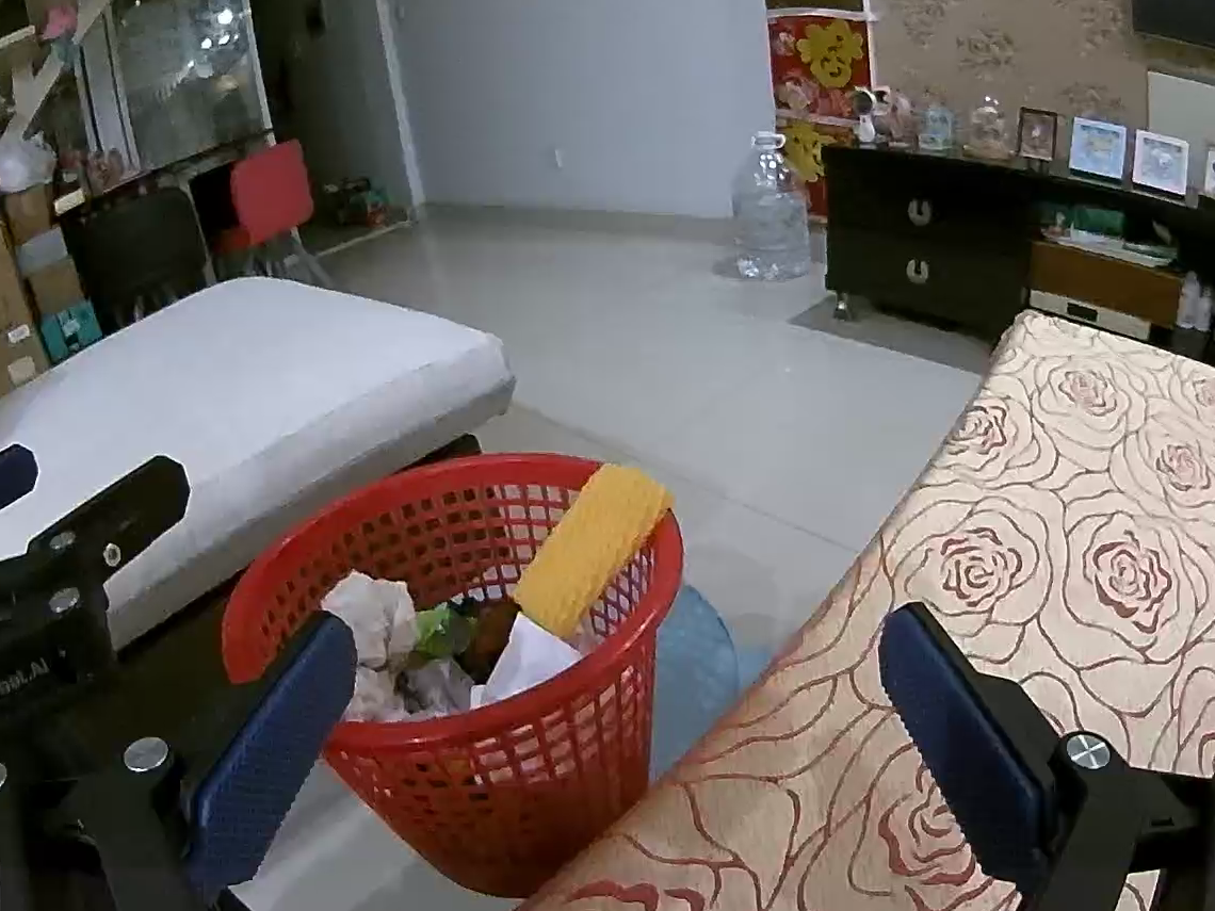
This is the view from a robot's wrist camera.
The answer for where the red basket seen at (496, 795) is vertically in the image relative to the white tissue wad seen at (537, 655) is down.
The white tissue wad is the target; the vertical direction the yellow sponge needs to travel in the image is down.
